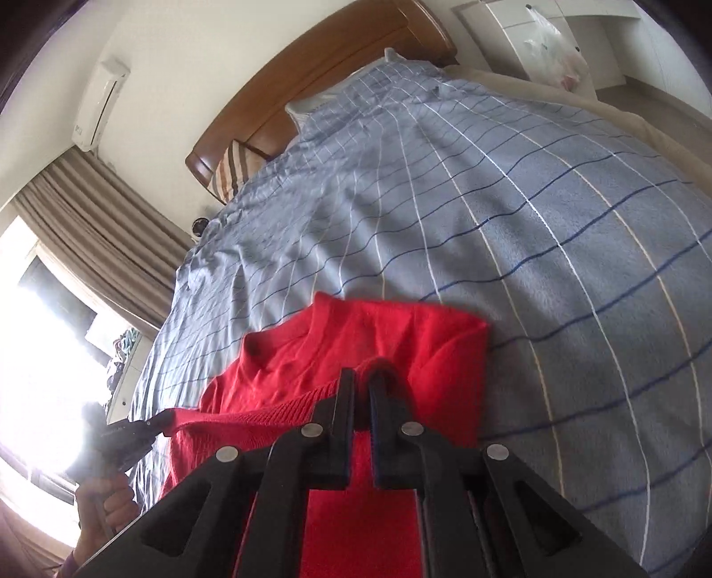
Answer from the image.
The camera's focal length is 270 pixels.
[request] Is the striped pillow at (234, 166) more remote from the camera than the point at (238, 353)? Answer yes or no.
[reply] yes
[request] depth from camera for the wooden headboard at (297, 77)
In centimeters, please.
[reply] I'd say 109.2 centimeters.
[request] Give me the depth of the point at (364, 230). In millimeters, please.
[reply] About 313 millimeters from the camera.
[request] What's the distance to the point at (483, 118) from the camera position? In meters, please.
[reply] Around 0.290 meters.
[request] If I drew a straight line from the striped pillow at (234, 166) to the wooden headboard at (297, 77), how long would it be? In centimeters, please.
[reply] Estimated: 68.1 centimeters.
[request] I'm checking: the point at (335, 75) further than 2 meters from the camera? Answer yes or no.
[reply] no
